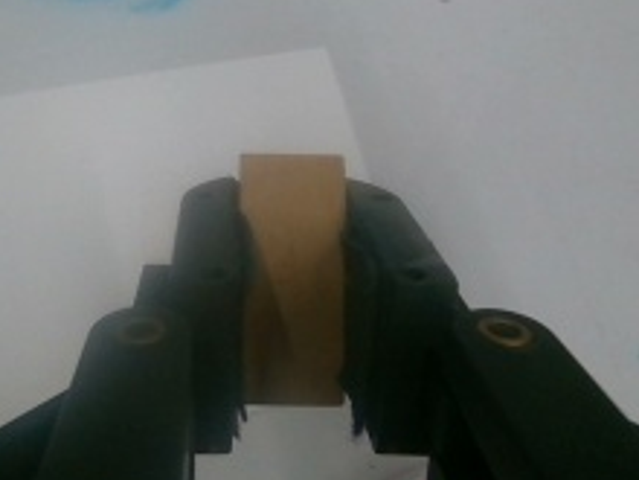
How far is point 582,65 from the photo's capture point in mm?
232

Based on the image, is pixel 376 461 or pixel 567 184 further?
pixel 567 184

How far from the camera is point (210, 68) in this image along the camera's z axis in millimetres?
195

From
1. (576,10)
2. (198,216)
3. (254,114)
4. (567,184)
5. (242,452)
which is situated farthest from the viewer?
(576,10)

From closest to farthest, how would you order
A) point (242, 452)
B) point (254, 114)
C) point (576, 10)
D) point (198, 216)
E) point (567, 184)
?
point (198, 216) < point (242, 452) < point (254, 114) < point (567, 184) < point (576, 10)

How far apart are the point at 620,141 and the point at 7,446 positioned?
0.218 meters

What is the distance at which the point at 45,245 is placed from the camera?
16.7 centimetres

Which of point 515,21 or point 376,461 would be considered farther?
point 515,21

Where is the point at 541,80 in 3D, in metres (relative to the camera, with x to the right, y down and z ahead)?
(0.075, -0.055, 0.226)

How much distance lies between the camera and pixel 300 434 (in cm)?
17.1

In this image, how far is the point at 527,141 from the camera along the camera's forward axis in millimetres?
217

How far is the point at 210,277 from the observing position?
77 millimetres

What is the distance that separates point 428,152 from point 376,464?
0.312ft

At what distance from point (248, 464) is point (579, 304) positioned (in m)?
0.111

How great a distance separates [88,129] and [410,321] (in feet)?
0.443

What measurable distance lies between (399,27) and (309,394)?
158 mm

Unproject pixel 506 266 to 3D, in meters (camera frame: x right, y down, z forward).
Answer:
(0.056, 0.008, 0.202)

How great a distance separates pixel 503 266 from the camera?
0.201 m

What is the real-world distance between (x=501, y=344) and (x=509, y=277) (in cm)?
13.2

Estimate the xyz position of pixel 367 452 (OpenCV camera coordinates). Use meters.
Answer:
(0.012, 0.057, 0.175)

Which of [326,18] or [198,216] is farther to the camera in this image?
[326,18]

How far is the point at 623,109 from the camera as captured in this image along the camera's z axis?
231 mm

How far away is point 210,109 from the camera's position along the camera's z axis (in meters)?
0.191
